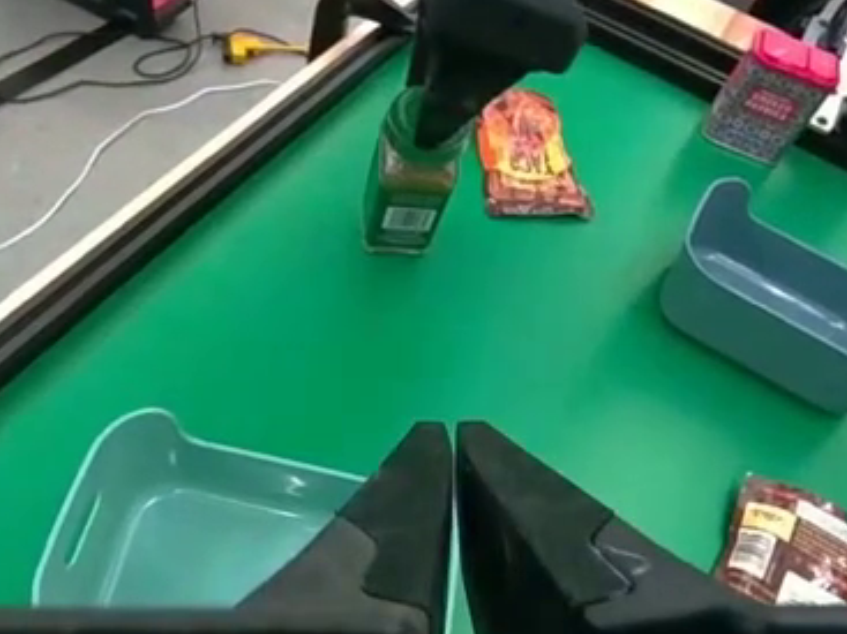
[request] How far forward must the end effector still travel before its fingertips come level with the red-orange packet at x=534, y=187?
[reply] 43cm
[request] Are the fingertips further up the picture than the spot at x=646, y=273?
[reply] no
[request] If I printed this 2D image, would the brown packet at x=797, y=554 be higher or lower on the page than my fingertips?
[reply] lower
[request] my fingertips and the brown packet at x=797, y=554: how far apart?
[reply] 35cm
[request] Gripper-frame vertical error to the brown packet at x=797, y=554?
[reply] down 19cm
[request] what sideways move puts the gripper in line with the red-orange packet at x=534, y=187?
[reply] right 9cm
